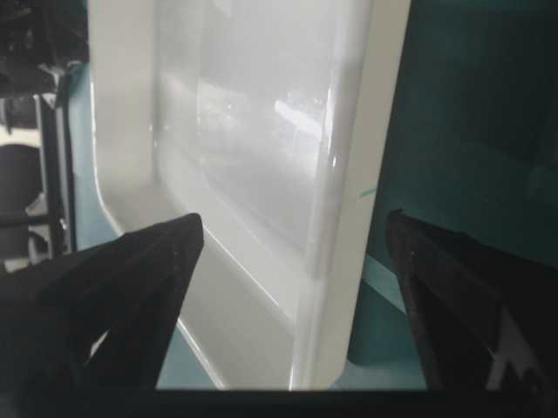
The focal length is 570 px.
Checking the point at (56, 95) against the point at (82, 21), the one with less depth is the point at (82, 21).
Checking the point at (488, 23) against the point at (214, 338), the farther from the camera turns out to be the point at (214, 338).
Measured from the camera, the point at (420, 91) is 18 cm away.
